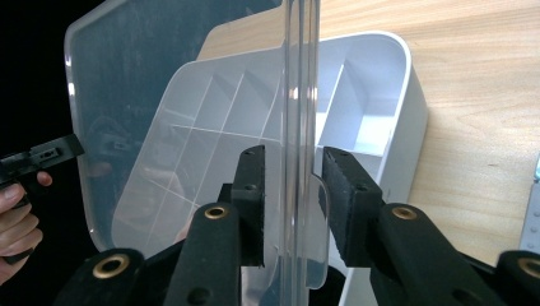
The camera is 22.7 cm above the table.
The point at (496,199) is 0.0 cm above the table.
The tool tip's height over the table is 13.9 cm.
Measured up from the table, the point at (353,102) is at 2.6 cm.
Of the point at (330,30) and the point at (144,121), the point at (144,121) is higher.
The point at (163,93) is 13.4 cm above the table.
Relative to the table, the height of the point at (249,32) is 13.9 cm.
